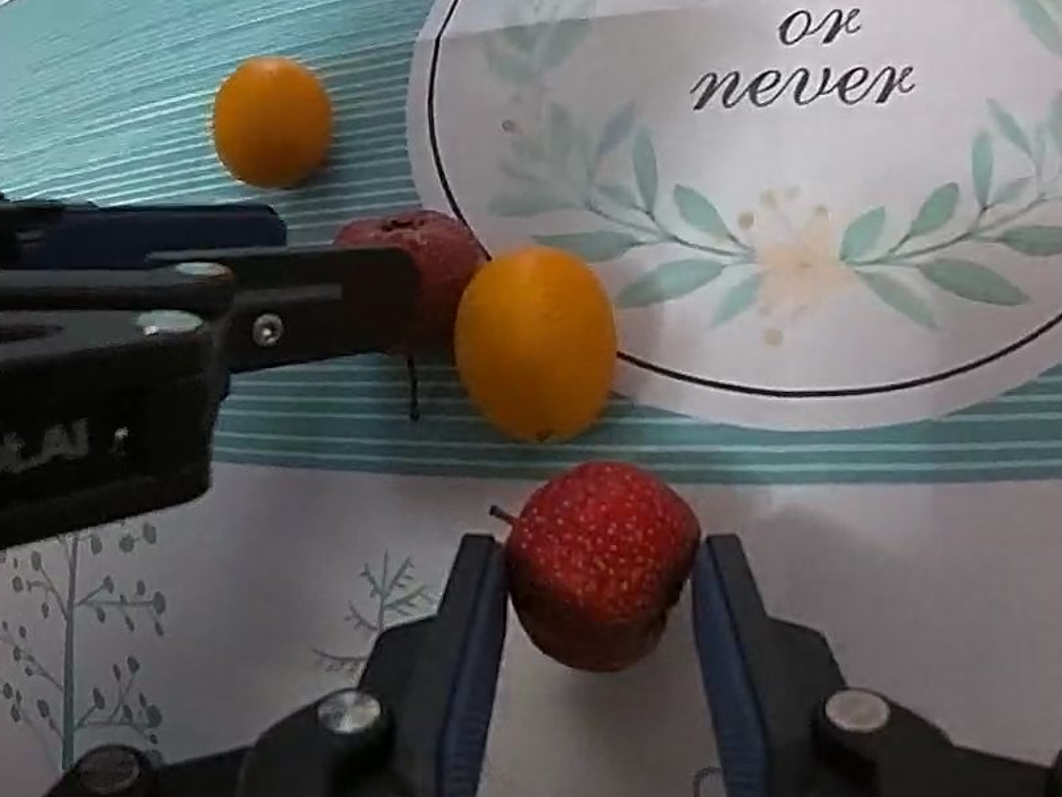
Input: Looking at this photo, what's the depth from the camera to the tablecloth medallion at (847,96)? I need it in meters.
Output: Around 0.175 meters.
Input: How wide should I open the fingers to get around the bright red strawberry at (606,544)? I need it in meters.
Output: roughly 0.027 meters
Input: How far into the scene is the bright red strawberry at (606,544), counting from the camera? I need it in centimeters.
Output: About 11.6 centimeters from the camera.
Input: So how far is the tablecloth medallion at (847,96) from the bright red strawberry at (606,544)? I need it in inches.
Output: I get 4.7 inches.
